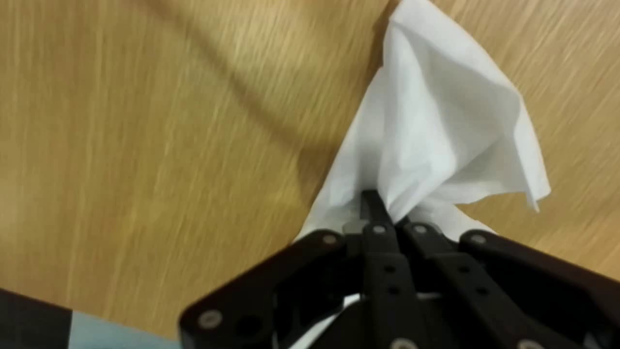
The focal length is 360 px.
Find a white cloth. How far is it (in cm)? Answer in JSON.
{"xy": [440, 148], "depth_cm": 14.5}
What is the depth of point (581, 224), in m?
0.171
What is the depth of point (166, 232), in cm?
18.8
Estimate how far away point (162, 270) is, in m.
0.201
